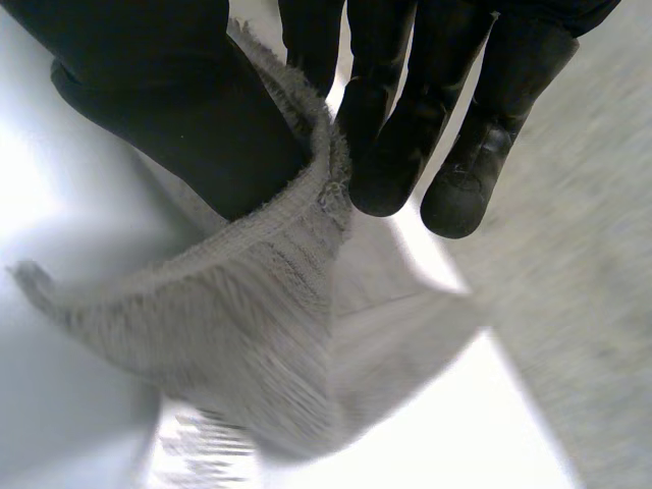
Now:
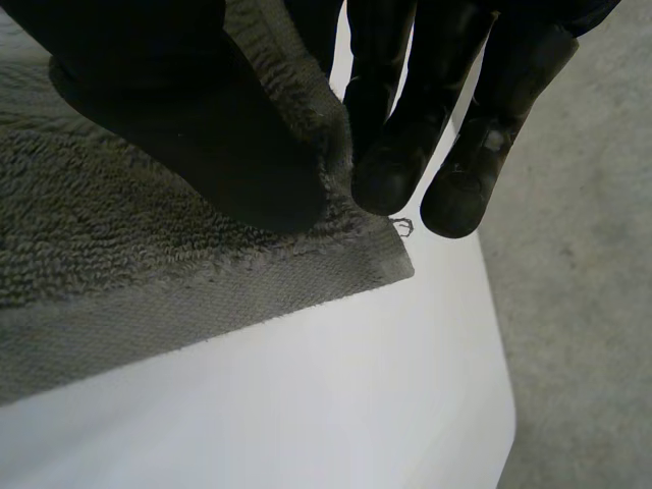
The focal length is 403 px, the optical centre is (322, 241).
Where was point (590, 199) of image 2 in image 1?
[599, 294]
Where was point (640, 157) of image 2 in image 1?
[633, 243]
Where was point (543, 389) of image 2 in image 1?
out of view
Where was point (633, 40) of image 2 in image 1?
[578, 140]
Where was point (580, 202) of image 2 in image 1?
[590, 299]
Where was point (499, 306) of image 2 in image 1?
[545, 431]
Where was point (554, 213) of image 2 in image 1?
[568, 316]
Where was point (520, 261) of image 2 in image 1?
[550, 375]
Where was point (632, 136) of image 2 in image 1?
[615, 224]
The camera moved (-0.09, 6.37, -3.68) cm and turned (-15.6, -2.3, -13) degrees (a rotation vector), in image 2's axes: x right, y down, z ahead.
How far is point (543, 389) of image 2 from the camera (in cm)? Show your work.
Same point in image 1: out of view, so can't triangulate
Estimated depth ≈ 56.6 cm
